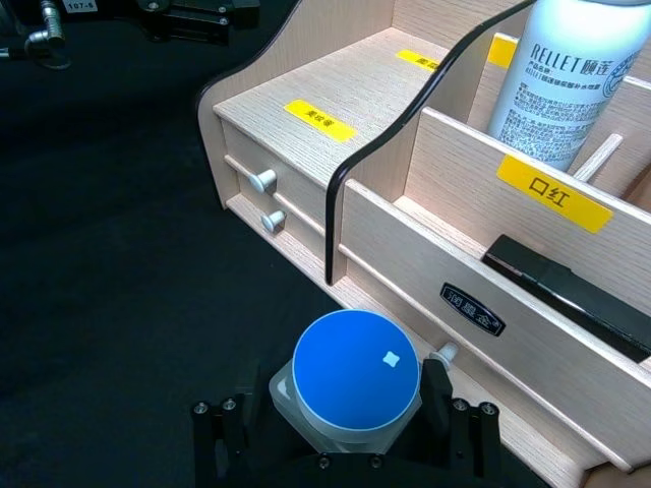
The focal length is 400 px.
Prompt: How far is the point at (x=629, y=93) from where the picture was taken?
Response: About 18.6 cm.

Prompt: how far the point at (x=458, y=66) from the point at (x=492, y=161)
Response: ~5.7 cm

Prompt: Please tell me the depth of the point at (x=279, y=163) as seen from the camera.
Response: The point at (x=279, y=163) sits about 22.7 cm away.

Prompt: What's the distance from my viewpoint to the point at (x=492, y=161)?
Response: 18.9 cm, roughly.

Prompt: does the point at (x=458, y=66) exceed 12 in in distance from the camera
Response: no

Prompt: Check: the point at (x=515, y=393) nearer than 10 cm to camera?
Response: no

